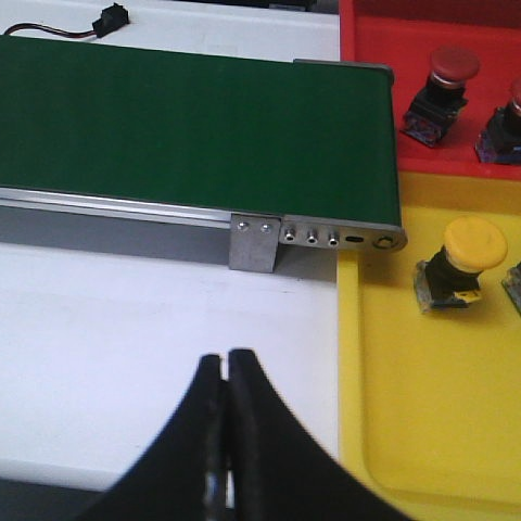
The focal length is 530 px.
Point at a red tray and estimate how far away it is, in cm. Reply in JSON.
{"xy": [519, 37], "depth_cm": 55.0}
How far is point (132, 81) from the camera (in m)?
0.409
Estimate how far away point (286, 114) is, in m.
0.393
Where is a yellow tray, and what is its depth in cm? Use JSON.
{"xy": [456, 396], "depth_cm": 35.1}
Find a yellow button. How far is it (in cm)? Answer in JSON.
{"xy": [475, 243], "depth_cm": 32.4}
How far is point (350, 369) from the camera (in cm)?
33.2
